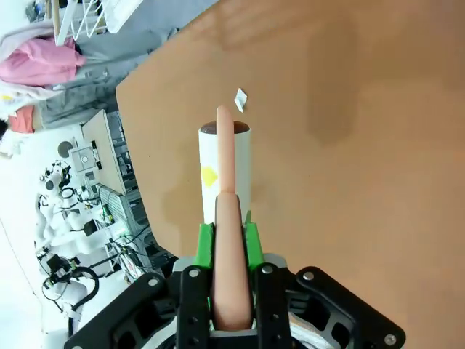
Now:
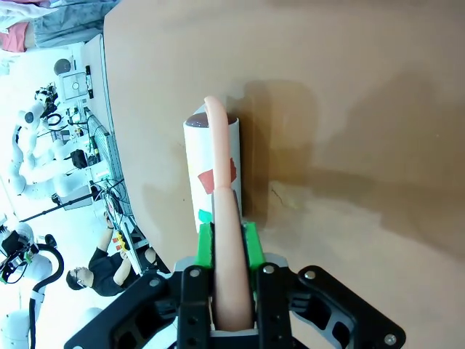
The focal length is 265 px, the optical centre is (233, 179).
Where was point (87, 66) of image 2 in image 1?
[93, 141]
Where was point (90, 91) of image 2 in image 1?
[98, 163]
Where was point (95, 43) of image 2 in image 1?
[99, 120]
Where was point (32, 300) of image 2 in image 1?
[70, 319]
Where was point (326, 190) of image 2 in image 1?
[243, 120]
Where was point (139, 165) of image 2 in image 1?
[157, 183]
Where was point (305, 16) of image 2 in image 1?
[221, 60]
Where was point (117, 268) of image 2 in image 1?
hidden
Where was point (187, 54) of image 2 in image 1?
[181, 93]
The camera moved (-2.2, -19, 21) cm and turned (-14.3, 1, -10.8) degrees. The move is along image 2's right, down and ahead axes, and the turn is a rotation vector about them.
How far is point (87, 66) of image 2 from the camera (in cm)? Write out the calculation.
In image 1: (93, 141)
Lens distortion: too large to triangulate
Depth by eye ≈ 161.3 cm
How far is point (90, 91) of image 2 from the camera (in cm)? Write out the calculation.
In image 1: (98, 163)
Lens distortion: too large to triangulate
Depth by eye ≈ 167.0 cm
